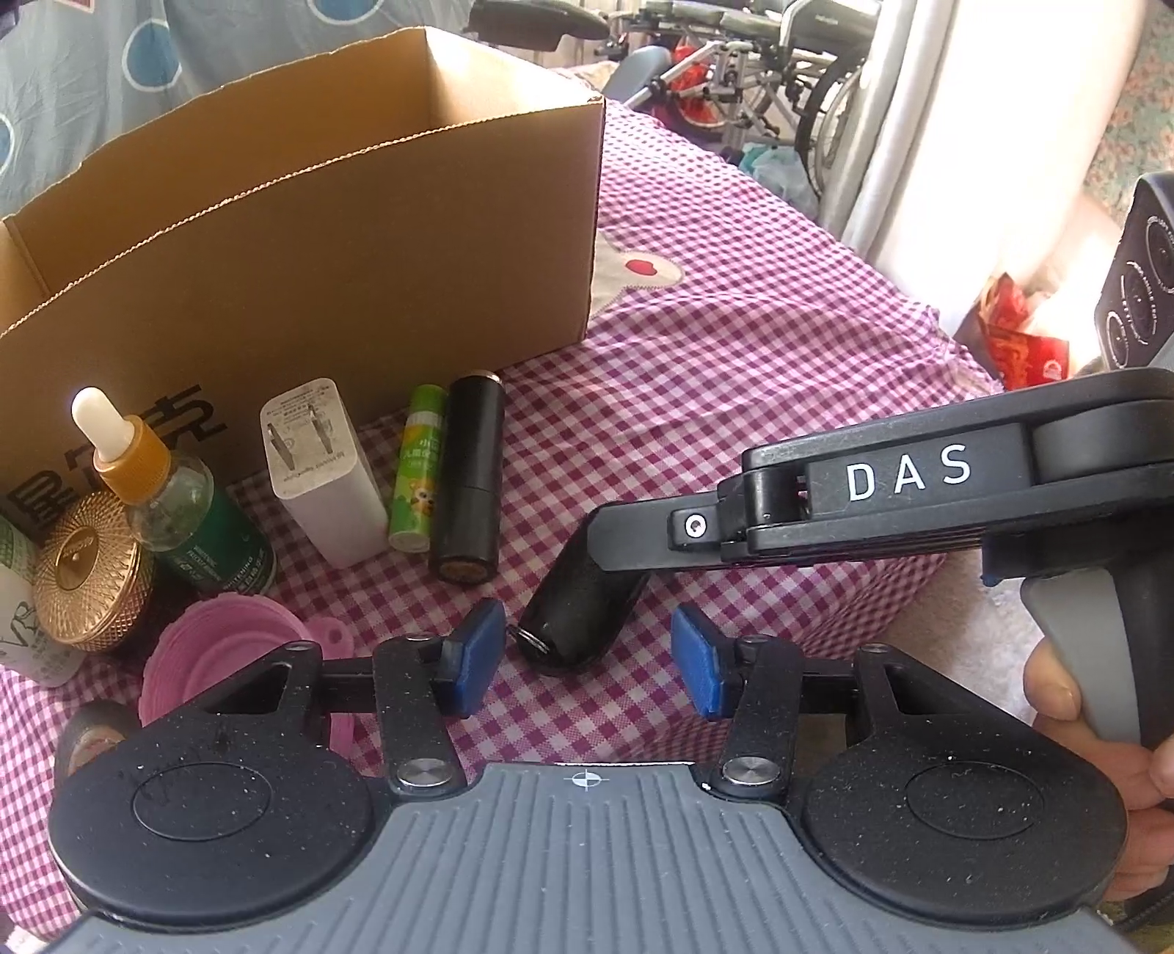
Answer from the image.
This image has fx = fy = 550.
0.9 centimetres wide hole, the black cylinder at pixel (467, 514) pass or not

nope

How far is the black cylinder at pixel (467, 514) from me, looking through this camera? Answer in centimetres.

16.6 centimetres

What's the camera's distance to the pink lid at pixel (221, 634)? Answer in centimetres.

14.5 centimetres

